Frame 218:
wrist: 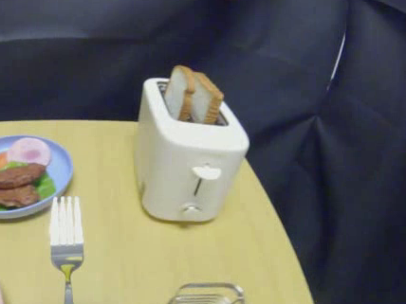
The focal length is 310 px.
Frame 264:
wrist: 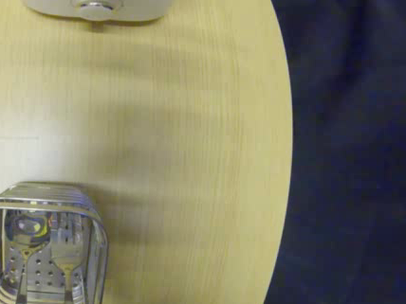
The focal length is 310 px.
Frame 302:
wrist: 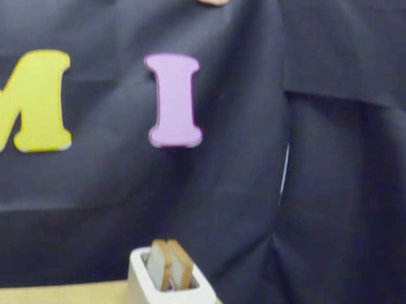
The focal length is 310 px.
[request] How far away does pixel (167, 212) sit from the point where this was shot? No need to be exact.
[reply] Roughly 889 millimetres.
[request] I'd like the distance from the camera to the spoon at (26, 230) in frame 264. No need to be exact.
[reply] Roughly 188 millimetres.
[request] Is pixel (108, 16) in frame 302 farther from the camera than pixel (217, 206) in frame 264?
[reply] Yes.
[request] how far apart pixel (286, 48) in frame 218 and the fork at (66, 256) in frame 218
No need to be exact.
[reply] Roughly 850 millimetres.
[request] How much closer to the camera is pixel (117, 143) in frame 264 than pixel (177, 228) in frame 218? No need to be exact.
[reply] 209 millimetres.
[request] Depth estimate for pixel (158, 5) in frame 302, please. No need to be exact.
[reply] Roughly 824 millimetres.
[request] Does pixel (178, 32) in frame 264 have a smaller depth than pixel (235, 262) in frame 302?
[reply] Yes.
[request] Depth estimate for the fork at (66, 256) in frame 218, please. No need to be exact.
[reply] Roughly 152 millimetres.
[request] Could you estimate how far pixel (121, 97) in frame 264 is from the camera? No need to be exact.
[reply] Roughly 246 millimetres.
